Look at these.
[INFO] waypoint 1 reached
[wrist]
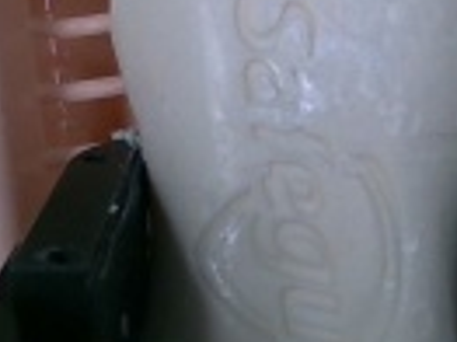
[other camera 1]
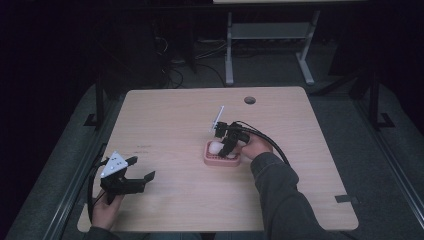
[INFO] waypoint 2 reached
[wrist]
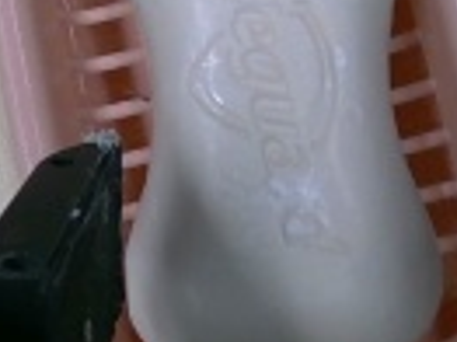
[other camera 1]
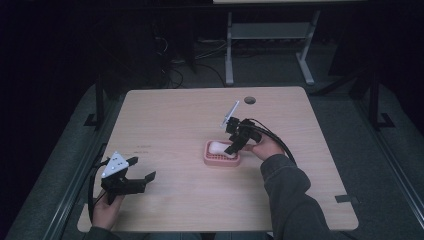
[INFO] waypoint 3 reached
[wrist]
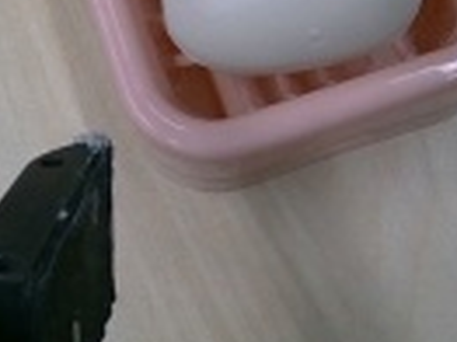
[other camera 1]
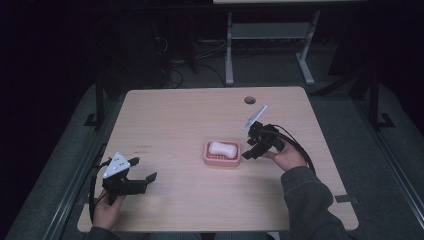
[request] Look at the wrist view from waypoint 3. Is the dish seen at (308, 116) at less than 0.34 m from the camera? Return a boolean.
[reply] True
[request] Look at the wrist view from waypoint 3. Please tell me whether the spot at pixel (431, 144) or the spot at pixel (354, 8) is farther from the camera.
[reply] Looks like the spot at pixel (431, 144).
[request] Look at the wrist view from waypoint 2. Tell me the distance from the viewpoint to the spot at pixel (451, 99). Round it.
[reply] It's about 0.14 m away.
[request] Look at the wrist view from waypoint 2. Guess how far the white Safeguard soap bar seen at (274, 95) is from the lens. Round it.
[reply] Somewhere near 0.11 m.
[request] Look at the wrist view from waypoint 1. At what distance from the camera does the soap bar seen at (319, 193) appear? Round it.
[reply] Roughly 0.07 m.
